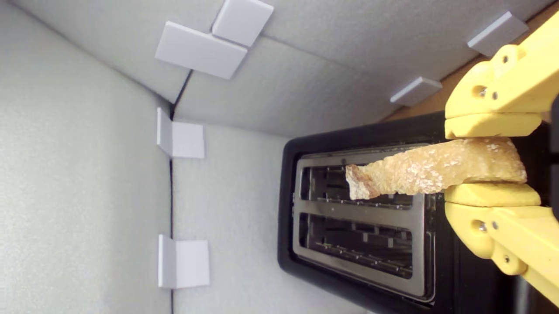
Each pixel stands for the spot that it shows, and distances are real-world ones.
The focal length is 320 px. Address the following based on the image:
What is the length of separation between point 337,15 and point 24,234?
18.75 inches

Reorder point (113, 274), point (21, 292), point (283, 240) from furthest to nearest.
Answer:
point (283, 240)
point (113, 274)
point (21, 292)

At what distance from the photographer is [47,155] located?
1.267 feet

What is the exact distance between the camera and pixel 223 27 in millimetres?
475

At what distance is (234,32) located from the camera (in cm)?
48.5

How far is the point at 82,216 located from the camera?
403 millimetres

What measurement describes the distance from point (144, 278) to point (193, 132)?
320mm

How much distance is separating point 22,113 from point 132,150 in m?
0.171

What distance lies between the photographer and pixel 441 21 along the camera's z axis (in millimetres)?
496

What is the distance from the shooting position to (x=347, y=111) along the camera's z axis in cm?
71.4

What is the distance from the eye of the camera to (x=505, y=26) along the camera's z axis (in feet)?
1.631

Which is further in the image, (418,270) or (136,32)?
(136,32)

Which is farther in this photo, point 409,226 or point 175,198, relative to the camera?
point 175,198

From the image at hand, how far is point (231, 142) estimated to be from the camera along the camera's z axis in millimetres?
724

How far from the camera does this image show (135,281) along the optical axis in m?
0.450

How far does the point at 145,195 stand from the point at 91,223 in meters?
0.123

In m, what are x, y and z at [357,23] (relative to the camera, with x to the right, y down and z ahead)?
(0.133, -0.210, 0.492)

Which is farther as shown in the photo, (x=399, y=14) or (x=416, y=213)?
(x=399, y=14)

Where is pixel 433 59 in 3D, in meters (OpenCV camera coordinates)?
(0.289, -0.183, 0.577)

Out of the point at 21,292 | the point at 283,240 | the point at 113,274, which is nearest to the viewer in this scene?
the point at 21,292

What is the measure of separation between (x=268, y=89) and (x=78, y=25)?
0.320 metres

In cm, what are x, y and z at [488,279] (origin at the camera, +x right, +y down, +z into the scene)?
(20.2, 10.8, 29.8)

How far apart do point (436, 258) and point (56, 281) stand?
1.321 feet
